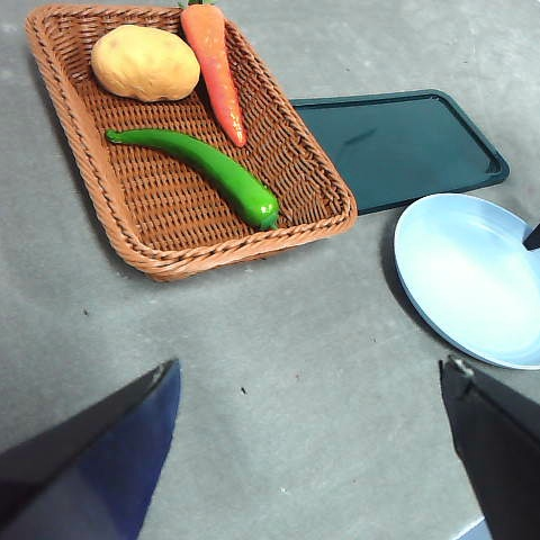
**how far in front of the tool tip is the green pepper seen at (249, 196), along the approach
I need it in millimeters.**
294 mm.

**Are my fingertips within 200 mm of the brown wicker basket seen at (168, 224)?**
No.

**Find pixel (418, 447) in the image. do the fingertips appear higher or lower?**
Higher.

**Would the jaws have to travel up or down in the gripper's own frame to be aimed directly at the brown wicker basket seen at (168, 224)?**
Down.

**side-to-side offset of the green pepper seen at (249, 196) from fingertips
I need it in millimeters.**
Left: 52 mm.

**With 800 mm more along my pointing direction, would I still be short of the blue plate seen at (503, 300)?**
No.

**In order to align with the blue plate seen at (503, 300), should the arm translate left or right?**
Right.

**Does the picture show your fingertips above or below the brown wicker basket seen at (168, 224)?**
Below.

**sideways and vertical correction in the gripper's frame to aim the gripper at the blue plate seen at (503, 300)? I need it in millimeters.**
Right: 186 mm, down: 131 mm.

